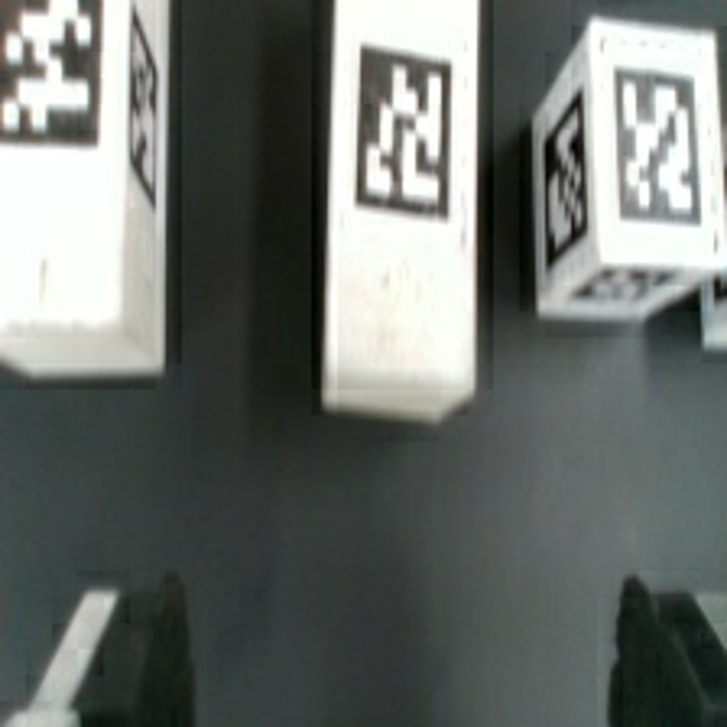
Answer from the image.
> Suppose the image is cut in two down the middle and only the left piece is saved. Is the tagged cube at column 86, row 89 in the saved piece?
Yes.
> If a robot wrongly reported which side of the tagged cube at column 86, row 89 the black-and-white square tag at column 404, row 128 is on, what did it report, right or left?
Left.
